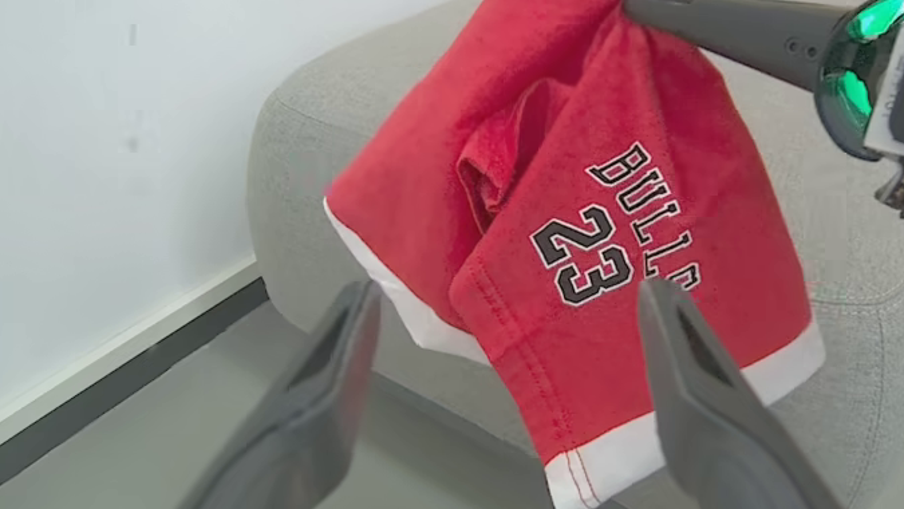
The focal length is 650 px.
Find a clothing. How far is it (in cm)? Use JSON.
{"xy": [553, 180], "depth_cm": 25.6}
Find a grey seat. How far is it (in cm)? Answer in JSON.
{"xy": [875, 257], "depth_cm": 39.0}
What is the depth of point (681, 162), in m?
0.26
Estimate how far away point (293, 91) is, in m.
0.53
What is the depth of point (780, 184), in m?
0.42
